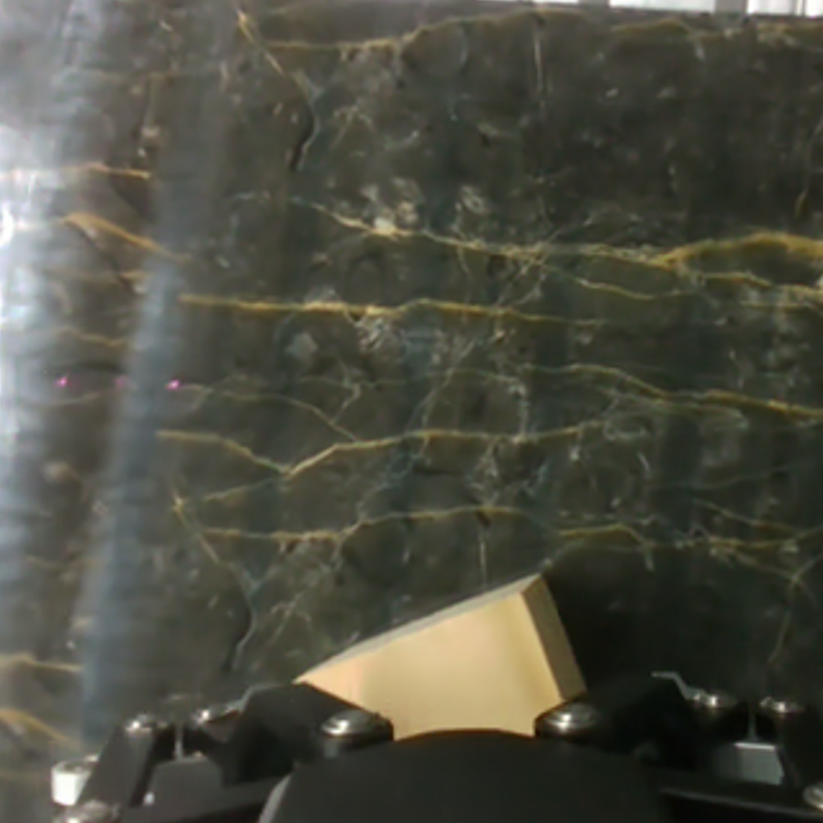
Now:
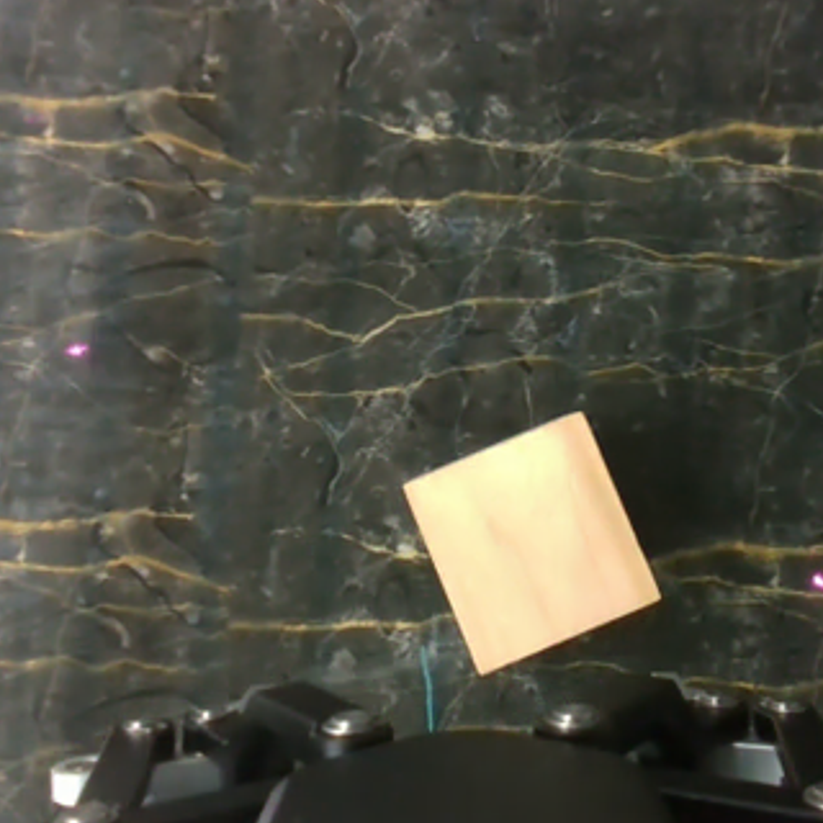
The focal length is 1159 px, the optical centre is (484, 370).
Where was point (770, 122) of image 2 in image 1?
[806, 233]
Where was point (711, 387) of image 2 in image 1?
[711, 562]
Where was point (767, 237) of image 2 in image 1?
[795, 378]
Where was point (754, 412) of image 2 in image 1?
[766, 601]
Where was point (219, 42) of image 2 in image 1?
[160, 112]
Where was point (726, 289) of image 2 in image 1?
[738, 439]
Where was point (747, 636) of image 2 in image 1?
out of view
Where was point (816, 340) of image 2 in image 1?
out of view
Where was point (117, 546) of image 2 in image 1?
out of view
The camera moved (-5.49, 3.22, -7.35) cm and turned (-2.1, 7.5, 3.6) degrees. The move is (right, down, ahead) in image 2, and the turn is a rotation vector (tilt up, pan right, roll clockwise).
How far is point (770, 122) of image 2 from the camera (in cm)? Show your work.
Same point in image 1: (806, 233)
Lens distortion: small
Corrected for the turn = (806, 233) rotated by (2.1, -7.5, -3.6) degrees = (639, 179)
Disparity in x = 639 - 770 = -131 px
Pixels from centre = 639 - 484 = 155 px
Depth = (focal length · move right - pixels from centre · move ahead) / disparity = (1159 · (-5.49) - 155 · (-7.35)) / (-131) = (-6362.91 - (-1139.25)) / (-131) = -5223.66 / (-131) = 39.9 cm
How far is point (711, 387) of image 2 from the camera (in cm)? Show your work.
Same point in image 1: (711, 562)
Lens distortion: small
Corrected for the turn = (711, 562) rotated by (2.1, -7.5, -3.6) degrees = (566, 506)
Disparity in x = 566 - 711 = -145 px
Pixels from centre = 566 - 484 = 82 px
Depth = (focal length · move right - pixels from centre · move ahead) / disparity = (1159 · (-5.49) - 82 · (-7.35)) / (-145) = (-6362.91 - (-602.7)) / (-145) = -5760.21 / (-145) = 39.7 cm
